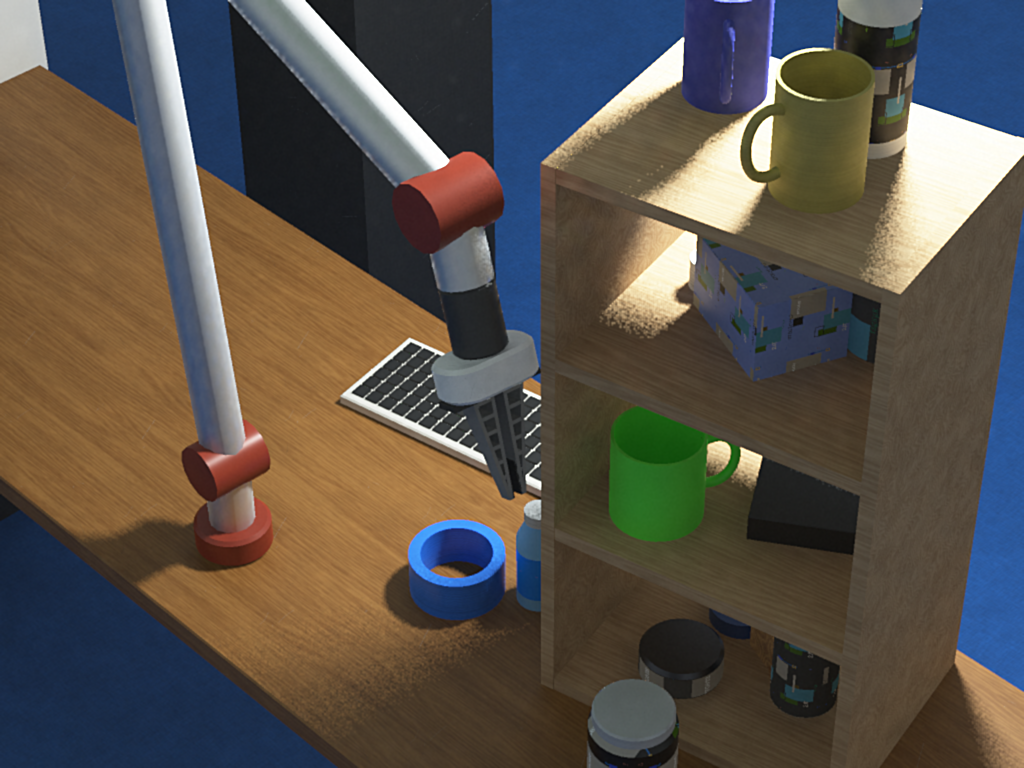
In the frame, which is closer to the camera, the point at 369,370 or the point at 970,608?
the point at 369,370

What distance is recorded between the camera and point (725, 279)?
217.2 centimetres

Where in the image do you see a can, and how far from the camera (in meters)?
[681,657], 2.432 meters

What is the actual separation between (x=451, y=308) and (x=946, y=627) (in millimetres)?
671

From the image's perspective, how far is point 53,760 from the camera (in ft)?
10.779

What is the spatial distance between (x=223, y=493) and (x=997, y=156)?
35.41 inches

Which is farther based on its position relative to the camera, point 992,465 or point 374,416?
point 992,465

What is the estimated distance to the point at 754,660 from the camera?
8.126 ft

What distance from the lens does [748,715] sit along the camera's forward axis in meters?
2.419

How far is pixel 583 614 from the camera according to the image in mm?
2467

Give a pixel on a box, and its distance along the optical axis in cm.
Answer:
[801,511], 230.1 cm

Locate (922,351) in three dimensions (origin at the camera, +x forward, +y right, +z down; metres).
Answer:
(2.033, 0.338, -0.027)

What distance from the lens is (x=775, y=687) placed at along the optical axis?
2.410m

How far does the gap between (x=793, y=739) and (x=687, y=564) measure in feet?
0.768

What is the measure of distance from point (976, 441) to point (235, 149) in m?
2.368

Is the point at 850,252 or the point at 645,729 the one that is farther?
the point at 645,729

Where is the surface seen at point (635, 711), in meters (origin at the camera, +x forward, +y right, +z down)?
(2.250, 0.113, 0.299)

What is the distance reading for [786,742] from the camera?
239.2 cm

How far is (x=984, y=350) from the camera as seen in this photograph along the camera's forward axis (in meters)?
2.188
